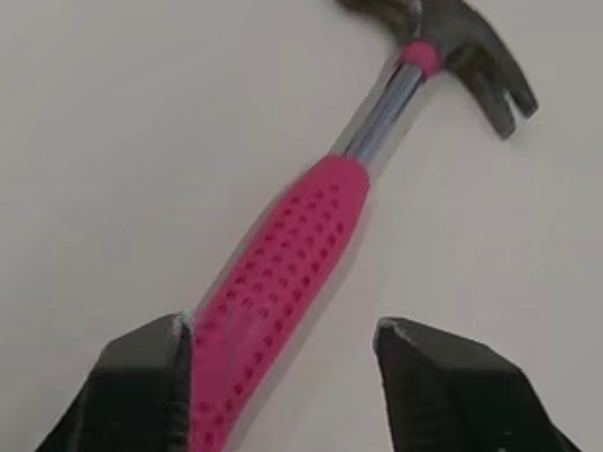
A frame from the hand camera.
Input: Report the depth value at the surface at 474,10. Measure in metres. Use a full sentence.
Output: The surface at 474,10 appears at a camera distance of 0.239 m.
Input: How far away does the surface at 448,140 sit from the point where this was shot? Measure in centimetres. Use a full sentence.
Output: The z-distance from the camera to the surface at 448,140 is 23.1 cm.
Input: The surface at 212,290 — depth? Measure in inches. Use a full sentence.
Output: The surface at 212,290 lies at roughly 7.3 in from the camera.
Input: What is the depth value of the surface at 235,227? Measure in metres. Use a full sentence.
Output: In this image, the depth of the surface at 235,227 is roughly 0.195 m.
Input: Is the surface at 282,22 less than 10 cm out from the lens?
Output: No.
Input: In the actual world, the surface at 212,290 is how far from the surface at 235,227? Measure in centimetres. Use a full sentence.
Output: Measured in 3D, the distance from the surface at 212,290 to the surface at 235,227 is 1.8 cm.
